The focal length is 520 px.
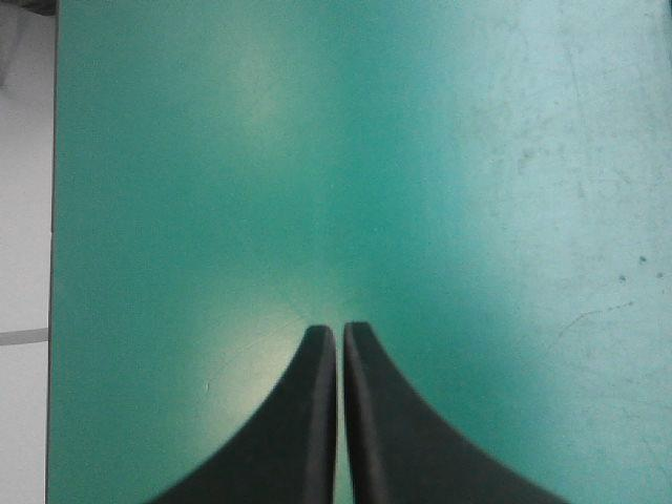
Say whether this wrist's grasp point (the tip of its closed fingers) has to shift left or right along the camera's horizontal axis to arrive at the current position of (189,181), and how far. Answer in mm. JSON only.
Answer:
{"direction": "left", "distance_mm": 90}

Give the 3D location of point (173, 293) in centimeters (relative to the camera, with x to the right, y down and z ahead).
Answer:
(-9.5, 4.1, 31.3)

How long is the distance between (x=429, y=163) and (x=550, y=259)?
0.08 metres

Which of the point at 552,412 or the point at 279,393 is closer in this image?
the point at 279,393

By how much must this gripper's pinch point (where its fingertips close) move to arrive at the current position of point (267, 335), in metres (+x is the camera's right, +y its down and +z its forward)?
(-0.040, 0.032, 0.182)

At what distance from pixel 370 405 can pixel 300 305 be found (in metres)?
0.22

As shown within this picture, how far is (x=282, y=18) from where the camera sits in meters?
0.32

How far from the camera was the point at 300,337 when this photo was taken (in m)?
0.30

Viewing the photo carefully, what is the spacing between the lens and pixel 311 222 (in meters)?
0.30

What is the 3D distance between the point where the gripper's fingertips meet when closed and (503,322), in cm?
18.0

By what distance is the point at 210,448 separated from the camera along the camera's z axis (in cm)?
30.0

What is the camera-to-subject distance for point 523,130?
27.8 cm

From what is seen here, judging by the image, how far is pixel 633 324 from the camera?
0.26 metres

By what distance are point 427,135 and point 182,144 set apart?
15.2cm

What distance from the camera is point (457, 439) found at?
7.3 cm

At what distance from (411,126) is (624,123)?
107mm

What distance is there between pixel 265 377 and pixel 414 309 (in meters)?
0.09

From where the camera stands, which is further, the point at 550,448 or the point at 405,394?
the point at 550,448

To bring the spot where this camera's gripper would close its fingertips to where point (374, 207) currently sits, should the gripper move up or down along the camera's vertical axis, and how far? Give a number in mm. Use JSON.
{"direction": "up", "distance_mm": 42}

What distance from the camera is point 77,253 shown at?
0.33 meters

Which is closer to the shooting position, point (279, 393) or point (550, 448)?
point (279, 393)

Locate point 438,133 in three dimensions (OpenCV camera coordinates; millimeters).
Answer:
(59, -51, 291)

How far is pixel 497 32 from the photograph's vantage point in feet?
0.94

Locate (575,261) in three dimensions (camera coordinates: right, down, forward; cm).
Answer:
(12.4, 1.8, 26.6)

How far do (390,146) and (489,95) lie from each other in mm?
60
